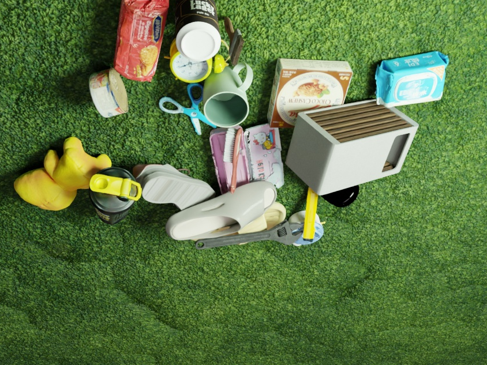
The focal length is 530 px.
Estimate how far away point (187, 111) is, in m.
1.066
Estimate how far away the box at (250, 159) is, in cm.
117.6
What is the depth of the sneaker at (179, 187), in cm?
117.9
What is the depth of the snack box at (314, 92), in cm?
106.1
